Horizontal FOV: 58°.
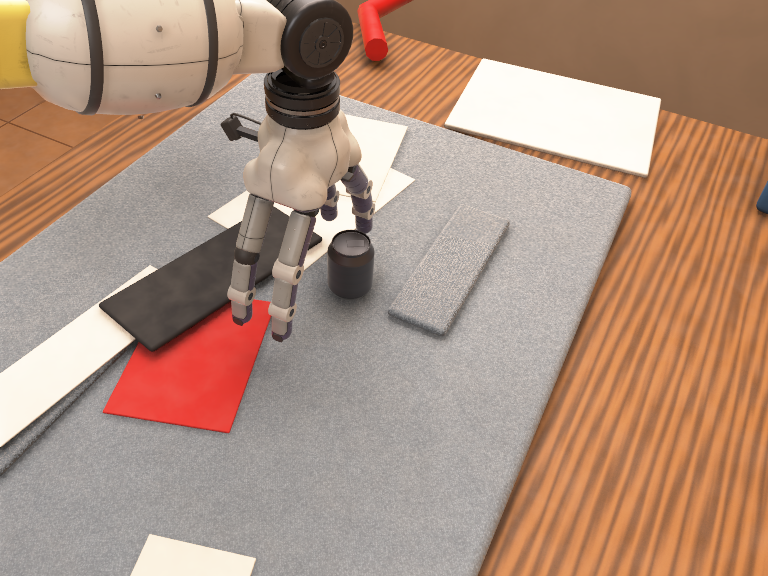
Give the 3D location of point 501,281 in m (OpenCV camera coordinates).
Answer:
(0.178, -0.010, 1.056)

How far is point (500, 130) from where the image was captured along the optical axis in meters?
1.376

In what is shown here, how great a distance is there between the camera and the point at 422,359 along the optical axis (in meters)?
0.942

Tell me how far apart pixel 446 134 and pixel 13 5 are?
0.893 metres

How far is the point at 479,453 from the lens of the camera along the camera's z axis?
33.30 inches

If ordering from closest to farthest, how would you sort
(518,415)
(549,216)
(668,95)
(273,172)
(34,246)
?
(273,172) < (518,415) < (34,246) < (549,216) < (668,95)

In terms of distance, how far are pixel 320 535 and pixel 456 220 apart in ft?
1.834

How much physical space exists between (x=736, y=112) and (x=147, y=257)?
2.045 metres

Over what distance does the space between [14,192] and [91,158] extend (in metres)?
0.144

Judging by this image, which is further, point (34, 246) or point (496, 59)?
point (496, 59)

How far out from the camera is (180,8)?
22.80 inches

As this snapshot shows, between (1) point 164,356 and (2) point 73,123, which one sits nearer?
(1) point 164,356

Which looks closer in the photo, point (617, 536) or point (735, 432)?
point (617, 536)

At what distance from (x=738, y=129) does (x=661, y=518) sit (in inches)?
75.37

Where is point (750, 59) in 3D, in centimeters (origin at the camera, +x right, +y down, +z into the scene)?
(114.8, -71.6, 218.9)

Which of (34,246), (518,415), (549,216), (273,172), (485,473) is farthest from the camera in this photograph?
(549,216)

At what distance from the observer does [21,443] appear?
31.88 inches

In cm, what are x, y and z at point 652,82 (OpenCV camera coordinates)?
(91.1, -69.7, 237.1)

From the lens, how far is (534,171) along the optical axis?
1.259 metres

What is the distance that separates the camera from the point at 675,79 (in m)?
2.330

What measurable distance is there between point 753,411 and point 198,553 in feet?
2.416

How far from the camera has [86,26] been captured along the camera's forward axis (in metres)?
0.544

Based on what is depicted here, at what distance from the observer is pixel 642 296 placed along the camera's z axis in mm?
1090
